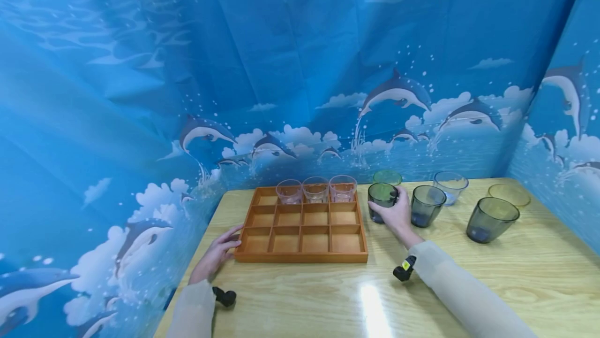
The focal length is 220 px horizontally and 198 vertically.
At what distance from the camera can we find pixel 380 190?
0.650 meters

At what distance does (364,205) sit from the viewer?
2.318ft

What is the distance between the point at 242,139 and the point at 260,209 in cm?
26.2

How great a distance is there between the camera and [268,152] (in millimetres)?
733

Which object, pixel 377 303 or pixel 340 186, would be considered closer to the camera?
pixel 377 303

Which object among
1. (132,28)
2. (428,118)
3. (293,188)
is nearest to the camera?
(132,28)

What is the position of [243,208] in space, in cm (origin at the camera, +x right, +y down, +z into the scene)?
(-19.8, 14.8, 76.9)

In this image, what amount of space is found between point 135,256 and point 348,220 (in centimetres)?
52.3

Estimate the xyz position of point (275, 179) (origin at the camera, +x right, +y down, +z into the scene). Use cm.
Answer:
(-9.1, 4.3, 80.9)

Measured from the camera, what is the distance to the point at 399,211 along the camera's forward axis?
1.719 ft

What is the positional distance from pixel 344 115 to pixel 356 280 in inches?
18.50

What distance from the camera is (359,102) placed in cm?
59.8

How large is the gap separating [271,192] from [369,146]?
375 mm

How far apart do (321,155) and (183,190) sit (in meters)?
0.435

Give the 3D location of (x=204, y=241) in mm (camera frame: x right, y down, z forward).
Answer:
(-293, 244, 676)

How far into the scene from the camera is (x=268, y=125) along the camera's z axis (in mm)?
684

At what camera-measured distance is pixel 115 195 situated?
0.423 m

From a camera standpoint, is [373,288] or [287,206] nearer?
[373,288]

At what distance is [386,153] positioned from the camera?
27.98 inches

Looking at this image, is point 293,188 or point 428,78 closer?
point 428,78

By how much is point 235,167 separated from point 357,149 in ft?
1.416

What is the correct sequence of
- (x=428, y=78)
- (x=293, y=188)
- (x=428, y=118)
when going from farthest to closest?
(x=293, y=188)
(x=428, y=118)
(x=428, y=78)

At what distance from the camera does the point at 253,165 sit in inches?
30.56
